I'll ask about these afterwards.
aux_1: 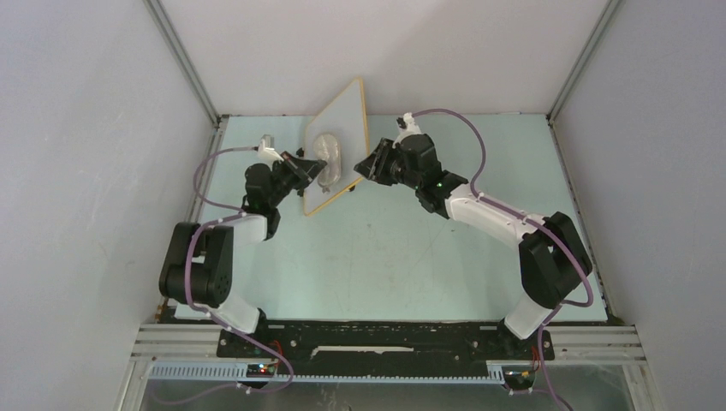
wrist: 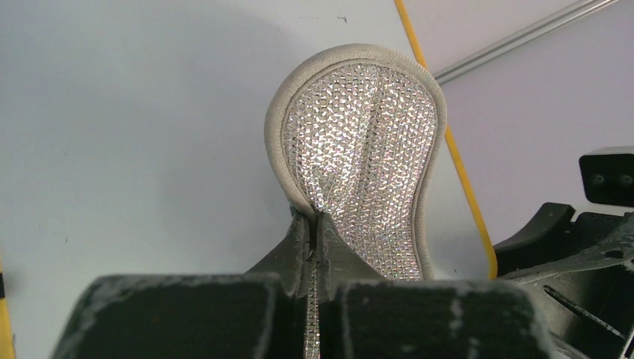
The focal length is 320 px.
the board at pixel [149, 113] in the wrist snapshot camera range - 19.8 centimetres
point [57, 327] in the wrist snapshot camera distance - 17.3 centimetres
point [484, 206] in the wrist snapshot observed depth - 80.1 centimetres
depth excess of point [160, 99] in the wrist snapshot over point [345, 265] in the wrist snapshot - 11.6 centimetres
